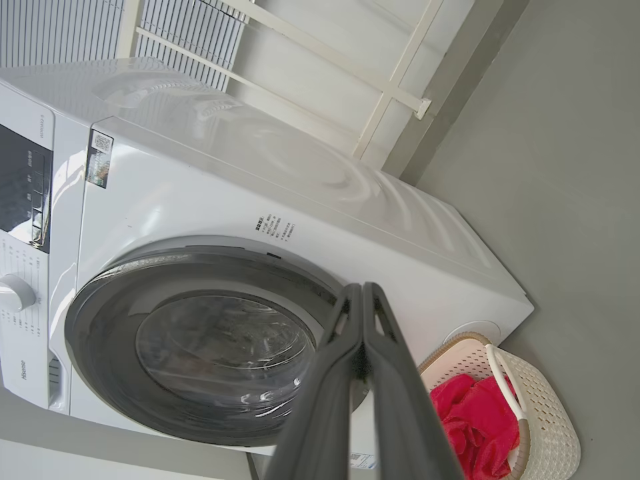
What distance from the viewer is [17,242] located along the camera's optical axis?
470mm

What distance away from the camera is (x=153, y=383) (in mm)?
592

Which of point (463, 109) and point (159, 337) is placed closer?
point (159, 337)

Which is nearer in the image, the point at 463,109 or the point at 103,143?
the point at 103,143

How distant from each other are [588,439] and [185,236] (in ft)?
2.113

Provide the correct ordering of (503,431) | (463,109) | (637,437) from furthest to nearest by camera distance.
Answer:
(463,109)
(503,431)
(637,437)

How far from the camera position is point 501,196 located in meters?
0.832

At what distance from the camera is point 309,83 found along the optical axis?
108.7 centimetres

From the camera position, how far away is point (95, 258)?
477mm

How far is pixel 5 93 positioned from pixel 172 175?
0.196m

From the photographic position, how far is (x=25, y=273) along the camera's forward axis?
0.490m

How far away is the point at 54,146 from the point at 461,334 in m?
0.634

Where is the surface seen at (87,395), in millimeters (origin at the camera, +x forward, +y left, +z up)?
(592, 416, -279)

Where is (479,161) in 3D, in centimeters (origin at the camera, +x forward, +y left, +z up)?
(97.5, -48.5, 24.1)

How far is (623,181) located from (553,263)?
7.12 inches

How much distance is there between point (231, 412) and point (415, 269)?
0.486 meters

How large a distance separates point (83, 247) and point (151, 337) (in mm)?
171

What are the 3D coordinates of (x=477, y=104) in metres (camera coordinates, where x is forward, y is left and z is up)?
(1.094, -0.532, 0.462)

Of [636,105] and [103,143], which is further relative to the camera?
[636,105]

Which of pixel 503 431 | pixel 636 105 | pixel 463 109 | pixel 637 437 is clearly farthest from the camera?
pixel 463 109

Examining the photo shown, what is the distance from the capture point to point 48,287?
49.7cm

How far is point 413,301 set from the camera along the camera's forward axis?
500mm

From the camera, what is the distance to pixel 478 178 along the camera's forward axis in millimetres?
944
